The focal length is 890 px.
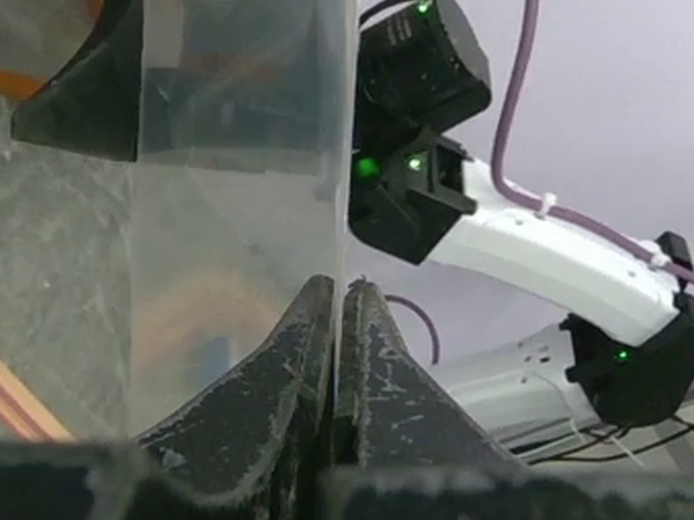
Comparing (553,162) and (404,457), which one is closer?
(404,457)

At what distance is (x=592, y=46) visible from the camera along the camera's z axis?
2.757ft

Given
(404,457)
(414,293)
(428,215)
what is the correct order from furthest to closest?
(414,293) > (428,215) > (404,457)

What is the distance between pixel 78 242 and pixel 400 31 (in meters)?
0.45

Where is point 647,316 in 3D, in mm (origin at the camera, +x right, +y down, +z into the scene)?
(205, 38, 598)

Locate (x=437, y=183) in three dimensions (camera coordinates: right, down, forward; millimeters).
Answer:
(55, -47, 536)

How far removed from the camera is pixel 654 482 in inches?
1.33

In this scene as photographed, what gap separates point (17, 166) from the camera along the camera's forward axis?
0.78 m

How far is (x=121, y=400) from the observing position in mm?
771

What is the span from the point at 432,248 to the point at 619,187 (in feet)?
1.42

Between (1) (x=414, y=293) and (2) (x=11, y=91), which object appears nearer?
(2) (x=11, y=91)

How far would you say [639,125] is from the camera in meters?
0.87

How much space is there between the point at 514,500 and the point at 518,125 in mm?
899

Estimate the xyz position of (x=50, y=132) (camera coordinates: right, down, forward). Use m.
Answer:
(-0.133, -0.058, 0.399)

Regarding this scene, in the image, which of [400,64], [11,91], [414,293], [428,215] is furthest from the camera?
[414,293]

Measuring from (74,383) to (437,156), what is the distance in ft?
1.22

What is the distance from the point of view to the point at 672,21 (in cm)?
81.4

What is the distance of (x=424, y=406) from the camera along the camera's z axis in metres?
0.09

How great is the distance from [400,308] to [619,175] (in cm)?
30.7

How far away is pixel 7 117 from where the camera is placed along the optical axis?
795mm

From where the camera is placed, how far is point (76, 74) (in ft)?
1.34

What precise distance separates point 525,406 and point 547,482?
676 mm

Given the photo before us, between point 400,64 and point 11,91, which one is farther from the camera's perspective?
point 11,91
